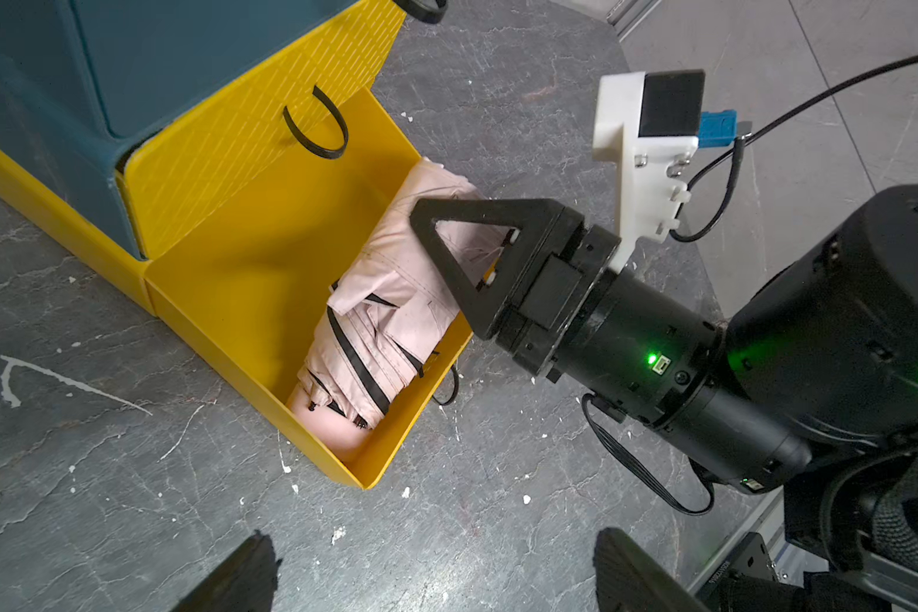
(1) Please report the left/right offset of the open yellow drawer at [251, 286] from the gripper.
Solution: From here, 12.2 cm left.
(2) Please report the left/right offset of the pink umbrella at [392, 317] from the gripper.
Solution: From here, 2.4 cm left.
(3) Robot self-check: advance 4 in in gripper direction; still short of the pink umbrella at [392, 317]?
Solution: yes
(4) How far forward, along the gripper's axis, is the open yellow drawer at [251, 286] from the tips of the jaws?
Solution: 18.5 cm in the pointing direction.
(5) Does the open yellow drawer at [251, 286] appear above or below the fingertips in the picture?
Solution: In the picture, the open yellow drawer at [251, 286] is above the fingertips.
